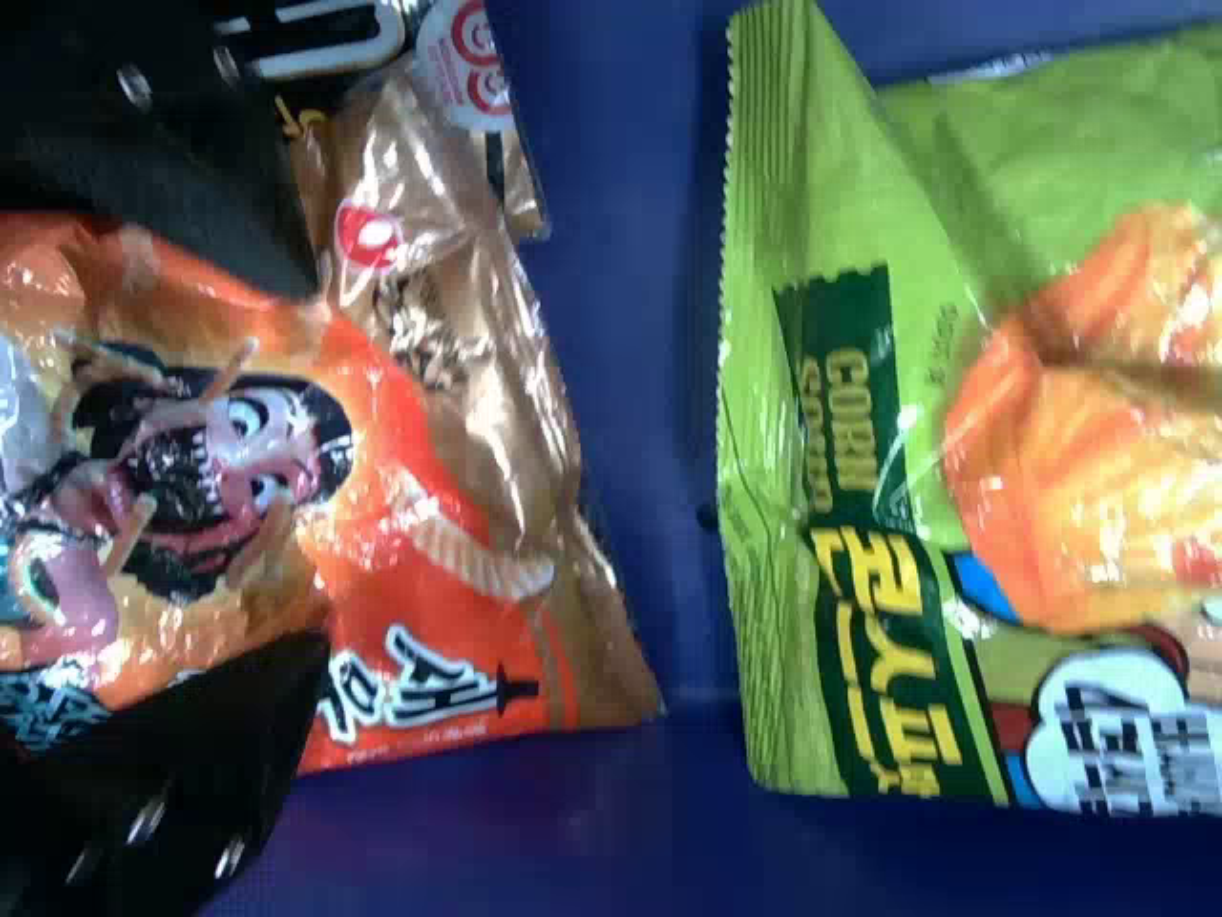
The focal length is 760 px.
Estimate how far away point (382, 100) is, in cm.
13.6
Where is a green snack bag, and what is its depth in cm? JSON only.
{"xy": [969, 396], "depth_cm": 12.1}
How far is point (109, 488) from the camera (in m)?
0.164
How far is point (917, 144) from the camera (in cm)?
13.4
